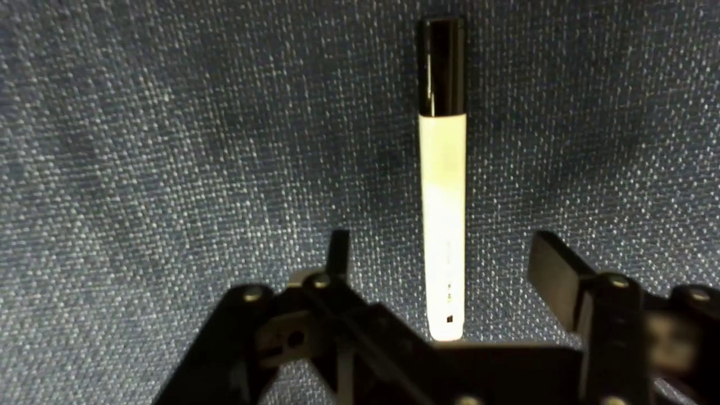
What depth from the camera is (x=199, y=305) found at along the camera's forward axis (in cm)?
19.3

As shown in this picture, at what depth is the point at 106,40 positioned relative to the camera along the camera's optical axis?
0.151 metres

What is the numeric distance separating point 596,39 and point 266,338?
0.513 feet

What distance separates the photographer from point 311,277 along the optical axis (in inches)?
4.75

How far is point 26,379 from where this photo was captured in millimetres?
208

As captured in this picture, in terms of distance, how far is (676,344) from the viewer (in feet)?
0.374

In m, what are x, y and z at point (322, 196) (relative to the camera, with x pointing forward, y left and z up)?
(0.174, 0.017, 0.003)

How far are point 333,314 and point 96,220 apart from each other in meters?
0.133

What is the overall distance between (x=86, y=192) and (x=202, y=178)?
5.0 centimetres

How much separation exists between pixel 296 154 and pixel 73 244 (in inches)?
4.23

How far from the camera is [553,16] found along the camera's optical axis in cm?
15.2

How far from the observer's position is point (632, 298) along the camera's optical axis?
112mm

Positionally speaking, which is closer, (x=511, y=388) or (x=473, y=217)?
(x=511, y=388)

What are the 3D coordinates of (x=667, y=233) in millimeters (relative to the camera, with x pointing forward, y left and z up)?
(186, -137, -14)

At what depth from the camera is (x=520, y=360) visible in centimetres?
9.1

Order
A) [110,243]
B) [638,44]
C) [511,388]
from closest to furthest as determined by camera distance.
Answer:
[511,388] < [638,44] < [110,243]

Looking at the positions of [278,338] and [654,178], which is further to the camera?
[654,178]

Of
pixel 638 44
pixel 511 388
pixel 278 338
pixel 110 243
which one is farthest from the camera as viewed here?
pixel 110 243

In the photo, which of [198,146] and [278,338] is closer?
[278,338]

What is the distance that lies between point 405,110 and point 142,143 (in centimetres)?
10.6

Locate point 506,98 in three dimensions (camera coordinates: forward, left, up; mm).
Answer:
(162, -56, 41)

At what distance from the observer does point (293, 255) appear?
184 millimetres

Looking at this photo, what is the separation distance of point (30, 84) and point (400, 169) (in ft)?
0.478
